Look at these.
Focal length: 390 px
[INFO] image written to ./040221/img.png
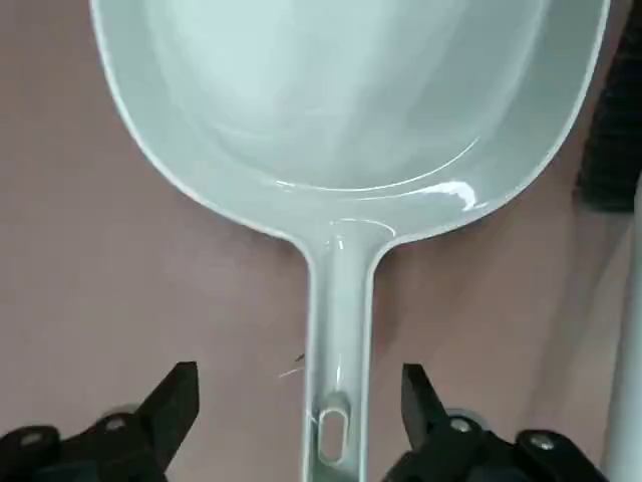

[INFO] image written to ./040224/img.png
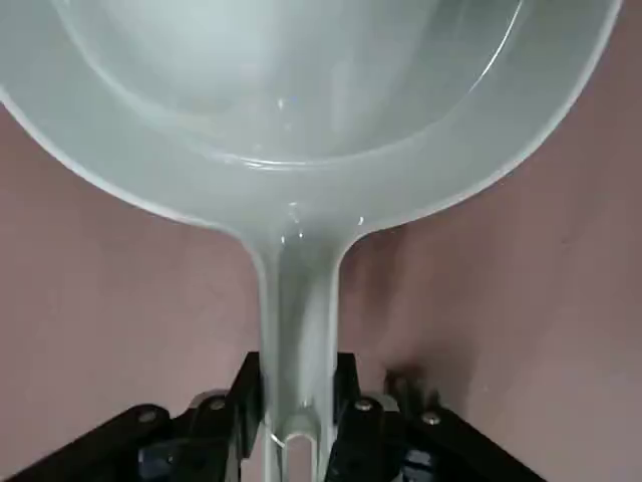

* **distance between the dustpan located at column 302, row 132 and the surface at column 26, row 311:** 195 millimeters.
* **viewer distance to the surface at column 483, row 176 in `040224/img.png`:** 136 millimeters.
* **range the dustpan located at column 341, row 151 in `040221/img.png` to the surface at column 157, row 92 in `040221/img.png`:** 96 millimeters.
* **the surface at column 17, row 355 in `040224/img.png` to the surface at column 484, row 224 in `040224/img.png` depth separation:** 39 millimeters.
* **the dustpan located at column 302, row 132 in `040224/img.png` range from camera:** 175 millimeters.
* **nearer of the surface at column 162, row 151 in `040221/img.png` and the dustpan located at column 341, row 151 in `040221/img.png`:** The surface at column 162, row 151 in `040221/img.png`.
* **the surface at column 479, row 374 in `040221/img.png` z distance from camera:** 267 millimeters.
